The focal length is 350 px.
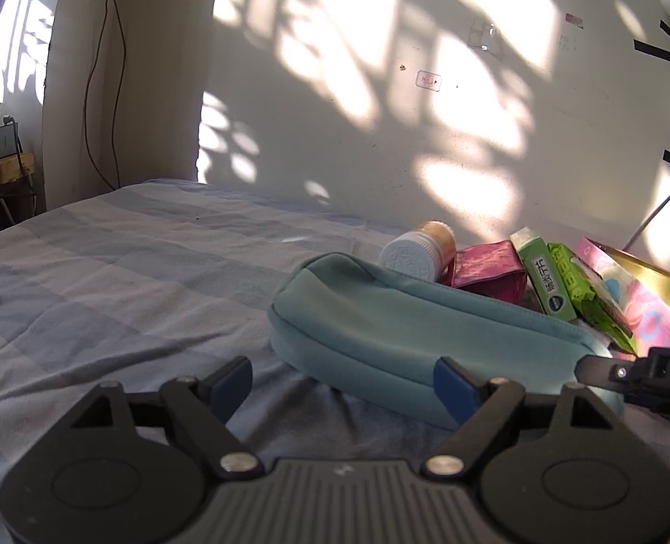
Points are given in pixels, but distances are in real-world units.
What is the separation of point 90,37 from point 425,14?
550 mm

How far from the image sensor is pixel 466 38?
370mm

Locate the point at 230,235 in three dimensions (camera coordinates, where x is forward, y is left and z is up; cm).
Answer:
(34.7, 10.7, 3.8)

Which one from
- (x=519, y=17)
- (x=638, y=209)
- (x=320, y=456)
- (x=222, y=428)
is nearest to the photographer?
(x=222, y=428)

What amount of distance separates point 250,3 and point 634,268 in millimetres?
702

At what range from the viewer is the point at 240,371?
12.2 centimetres

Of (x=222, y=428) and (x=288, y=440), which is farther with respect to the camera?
(x=288, y=440)

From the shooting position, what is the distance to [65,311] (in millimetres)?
187

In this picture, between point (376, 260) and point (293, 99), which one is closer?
point (376, 260)

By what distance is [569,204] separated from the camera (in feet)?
1.405

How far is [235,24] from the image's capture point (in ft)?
1.357

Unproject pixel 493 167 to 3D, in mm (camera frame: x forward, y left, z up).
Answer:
(437, -220, 147)

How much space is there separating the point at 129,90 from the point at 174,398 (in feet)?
2.045

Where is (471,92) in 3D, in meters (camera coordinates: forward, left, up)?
(0.401, -0.181, 0.243)

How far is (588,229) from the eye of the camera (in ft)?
1.427

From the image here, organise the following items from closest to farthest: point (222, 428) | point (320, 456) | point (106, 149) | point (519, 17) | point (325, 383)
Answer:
point (222, 428), point (320, 456), point (325, 383), point (519, 17), point (106, 149)

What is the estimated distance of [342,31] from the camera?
398mm

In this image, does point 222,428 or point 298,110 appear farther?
point 298,110

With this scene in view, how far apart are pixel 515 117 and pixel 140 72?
1.968 feet

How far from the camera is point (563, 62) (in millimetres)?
346

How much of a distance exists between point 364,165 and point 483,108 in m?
0.187

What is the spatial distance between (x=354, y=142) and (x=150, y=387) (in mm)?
411

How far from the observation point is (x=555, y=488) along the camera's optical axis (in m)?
0.045
